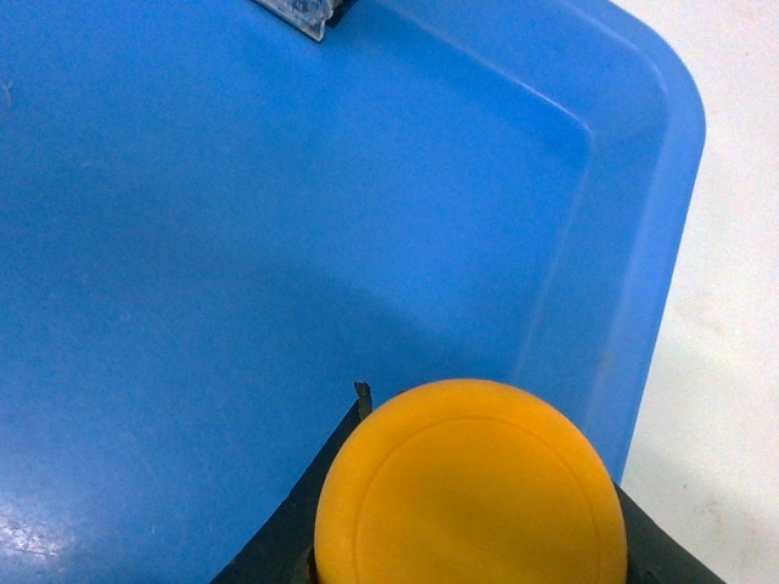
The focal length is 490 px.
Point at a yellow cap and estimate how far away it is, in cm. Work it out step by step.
Position in the image: (474, 499)
Edges: (325, 481), (611, 481)
Apparent span = 611 − 325 = 286 px
True span ≈ 4.1 cm
Depth = focal length × true span ÷ apparent span = 490 × 4.1 ÷ 286 = 7.0 cm
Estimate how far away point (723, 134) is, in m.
0.20
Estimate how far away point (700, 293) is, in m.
0.18
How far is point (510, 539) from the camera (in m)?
0.07
